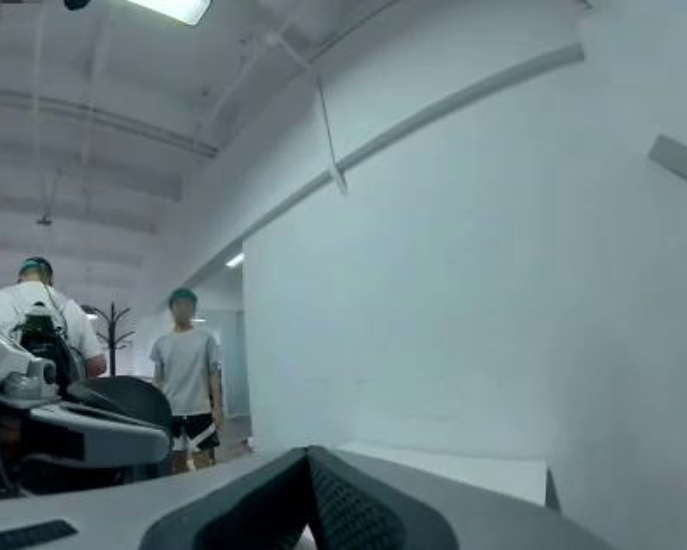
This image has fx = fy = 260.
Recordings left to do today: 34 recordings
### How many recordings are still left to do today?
34 recordings

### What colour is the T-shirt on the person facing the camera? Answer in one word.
Grey

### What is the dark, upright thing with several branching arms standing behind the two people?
A coat rack

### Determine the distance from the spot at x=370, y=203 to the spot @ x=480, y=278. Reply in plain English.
The Euclidean distance from the spot at x=370, y=203 to the spot @ x=480, y=278 measures 0.61m.

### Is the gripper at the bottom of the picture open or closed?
The gripper looks closed, with its two fingers meeting at the tips.

